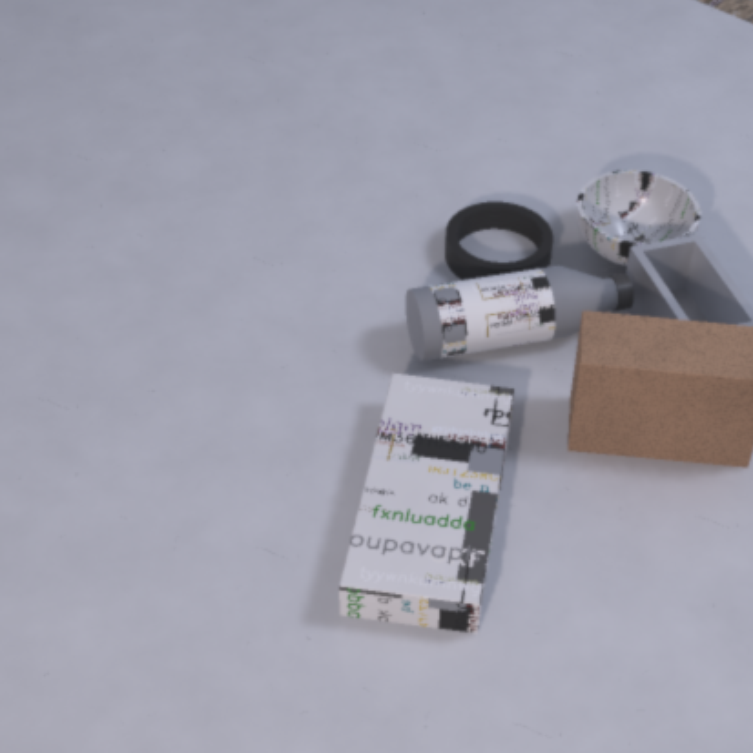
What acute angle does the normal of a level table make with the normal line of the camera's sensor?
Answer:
46 degrees.
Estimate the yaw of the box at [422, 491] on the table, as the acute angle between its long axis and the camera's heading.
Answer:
10 degrees.
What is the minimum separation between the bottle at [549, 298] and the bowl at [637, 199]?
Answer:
0.026 m.
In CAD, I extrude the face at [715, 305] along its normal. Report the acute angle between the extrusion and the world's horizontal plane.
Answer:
0 degrees.
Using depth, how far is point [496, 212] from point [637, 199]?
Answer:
0.129 m.
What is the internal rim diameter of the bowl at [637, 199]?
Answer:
0.100 m.
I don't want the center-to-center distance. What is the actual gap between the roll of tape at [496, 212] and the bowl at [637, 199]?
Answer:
0.024 m.
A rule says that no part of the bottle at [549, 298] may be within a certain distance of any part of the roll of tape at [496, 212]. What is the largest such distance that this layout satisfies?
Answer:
0.026 m.
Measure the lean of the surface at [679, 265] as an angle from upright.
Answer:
0 degrees.
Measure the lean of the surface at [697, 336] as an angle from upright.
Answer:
90 degrees.
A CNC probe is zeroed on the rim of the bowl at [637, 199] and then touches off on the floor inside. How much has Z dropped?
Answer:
0.046 m.
